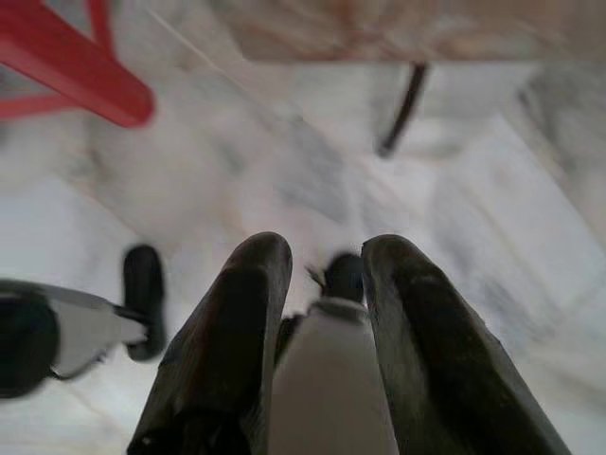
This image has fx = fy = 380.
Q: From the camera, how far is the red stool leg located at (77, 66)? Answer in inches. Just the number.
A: 19.1
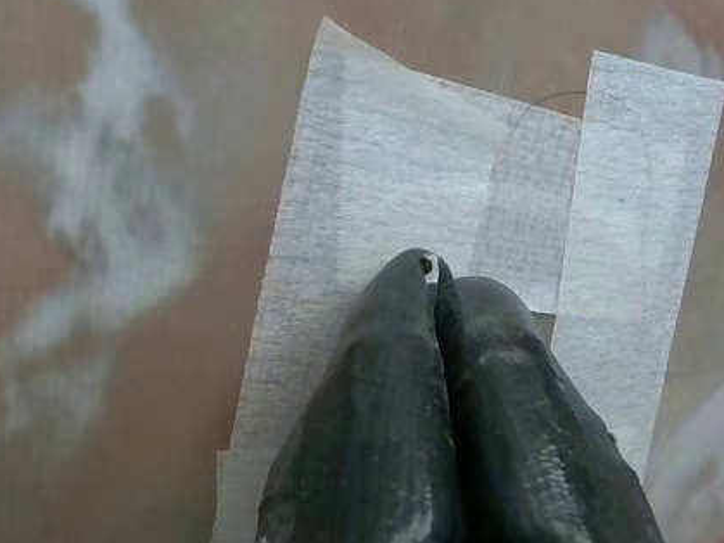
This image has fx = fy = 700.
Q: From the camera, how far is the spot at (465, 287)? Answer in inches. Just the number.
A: 4.1
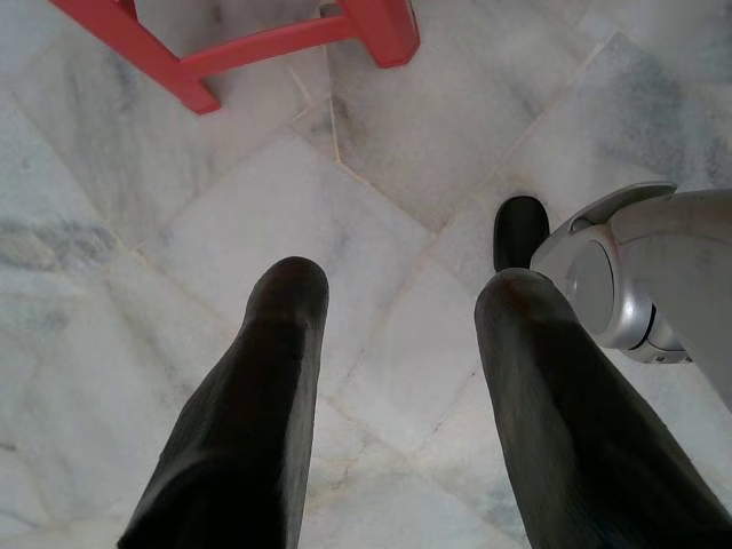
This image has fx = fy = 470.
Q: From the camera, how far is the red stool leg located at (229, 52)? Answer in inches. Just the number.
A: 20.3
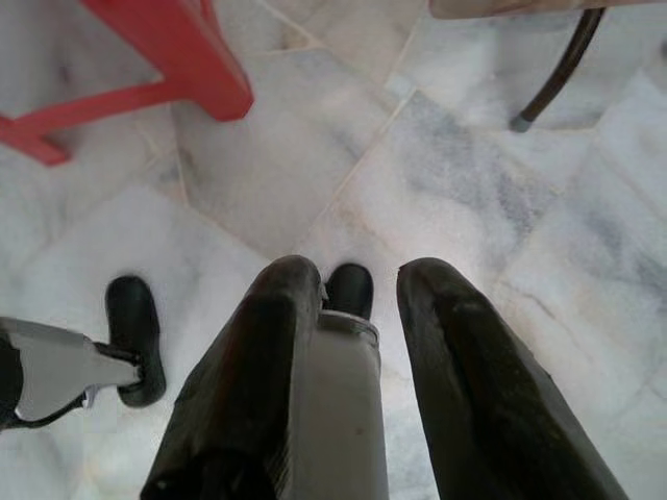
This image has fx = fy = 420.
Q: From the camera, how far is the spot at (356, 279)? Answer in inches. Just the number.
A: 24.0
